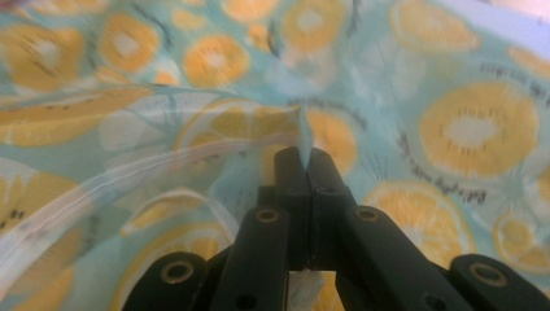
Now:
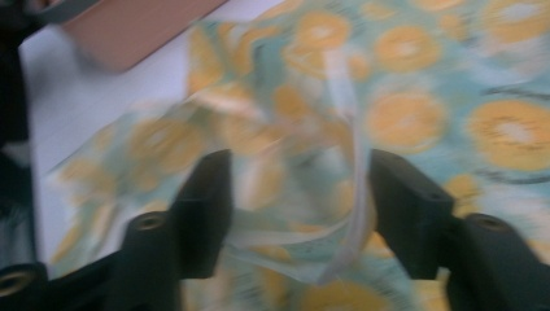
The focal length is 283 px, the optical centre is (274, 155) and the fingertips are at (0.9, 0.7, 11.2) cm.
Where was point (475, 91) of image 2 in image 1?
[281, 102]
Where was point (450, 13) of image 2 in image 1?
[259, 21]
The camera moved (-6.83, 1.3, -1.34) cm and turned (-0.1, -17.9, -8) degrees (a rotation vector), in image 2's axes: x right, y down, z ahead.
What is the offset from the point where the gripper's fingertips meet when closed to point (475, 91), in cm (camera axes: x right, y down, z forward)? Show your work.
In image 1: (281, 102)
Lens distortion: small
With the camera's turn undone = (281, 102) rotated by (0.1, 17.9, 8) degrees = (381, 106)
Shift in x = 381 - 475 = -94 px
Pixels from centre = 381 - 274 = 107 px
Depth = (focal length × move right - pixels from centre × move ahead) / shift = (283 × (-6.83) - 107 × (-1.34)) / (-94) = (-1932.89 - (-143.38)) / (-94) = -1789.51 / (-94) = 19.0 cm
Right of the camera = (x - centre x) × depth / focal length = (475 - 274) × 19.0 / 283 = 13.5 cm
Down from the camera = (y - centre y) × depth / focal length = (91 - 155) × 19.0 / 283 = -4.3 cm
Offset = (right, down, depth) - fingertips = (13.5, -4.3, 19.0) - (0.9, 0.7, 11.2) = (12.6, -5.0, 7.8) cm
Is that point where the fingertips would close? no
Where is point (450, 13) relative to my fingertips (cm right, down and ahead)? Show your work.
In image 1: (259, 21)
Lens distortion: small
With the camera's turn undone = (259, 21) rotated by (0.1, 17.9, 8) degrees = (369, 20)
Shift in x = 369 - 450 = -81 px
Pixels from centre = 369 - 274 = 95 px
Depth = (focal length × move right - pixels from centre × move ahead) / shift = (283 × (-6.83) - 95 × (-1.34)) / (-81) = (-1932.89 - (-127.3)) / (-81) = -1805.59 / (-81) = 22.3 cm
Right of the camera ≈ 14.1 cm
Down from the camera ≈ -11.4 cm
Offset = (right, down, depth) - fingertips = (14.1, -11.4, 22.3) - (0.9, 0.7, 11.2) = (13.2, -12.1, 11.1) cm
Is that point where the fingertips would close? no
